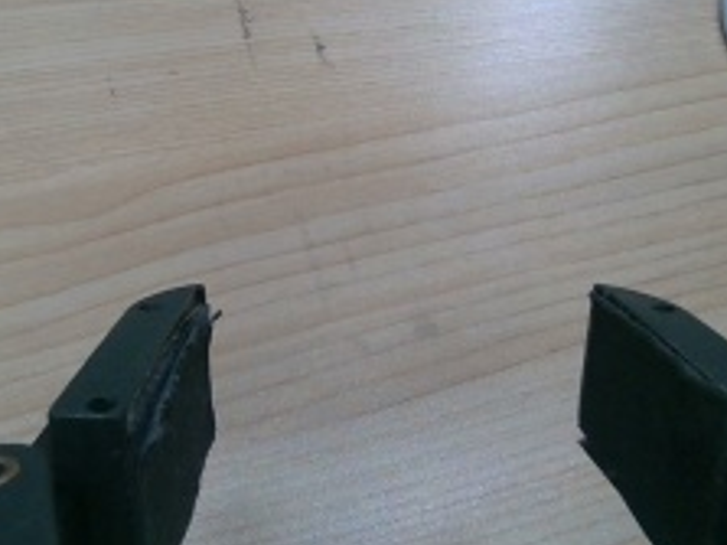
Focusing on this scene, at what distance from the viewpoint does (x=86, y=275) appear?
167 mm

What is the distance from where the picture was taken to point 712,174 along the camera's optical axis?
0.661ft

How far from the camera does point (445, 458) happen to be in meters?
0.15

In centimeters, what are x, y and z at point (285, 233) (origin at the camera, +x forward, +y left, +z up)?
(17.9, 2.0, 1.0)

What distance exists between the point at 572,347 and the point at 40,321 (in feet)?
0.40

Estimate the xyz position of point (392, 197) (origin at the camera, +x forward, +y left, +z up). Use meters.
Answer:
(0.188, -0.007, 0.020)

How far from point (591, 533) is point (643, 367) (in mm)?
69

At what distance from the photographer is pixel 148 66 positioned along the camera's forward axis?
21.1 cm

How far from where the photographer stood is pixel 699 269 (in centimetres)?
18.2

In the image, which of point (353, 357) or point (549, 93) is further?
point (549, 93)

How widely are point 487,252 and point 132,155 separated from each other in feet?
0.32

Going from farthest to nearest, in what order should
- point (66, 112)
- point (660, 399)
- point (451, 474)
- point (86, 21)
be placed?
1. point (86, 21)
2. point (66, 112)
3. point (451, 474)
4. point (660, 399)

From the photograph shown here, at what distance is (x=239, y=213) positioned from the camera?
7.14 inches

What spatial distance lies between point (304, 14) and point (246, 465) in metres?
0.15

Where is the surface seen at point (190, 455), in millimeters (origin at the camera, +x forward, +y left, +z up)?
(88, 22, -23)

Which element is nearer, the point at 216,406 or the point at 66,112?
the point at 216,406

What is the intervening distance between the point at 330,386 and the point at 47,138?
108mm

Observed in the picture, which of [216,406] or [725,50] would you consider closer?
[216,406]

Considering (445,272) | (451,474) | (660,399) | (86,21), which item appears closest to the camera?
(660,399)

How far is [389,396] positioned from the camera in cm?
15.5

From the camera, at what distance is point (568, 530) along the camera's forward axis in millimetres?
142

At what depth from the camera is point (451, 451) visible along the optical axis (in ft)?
0.49
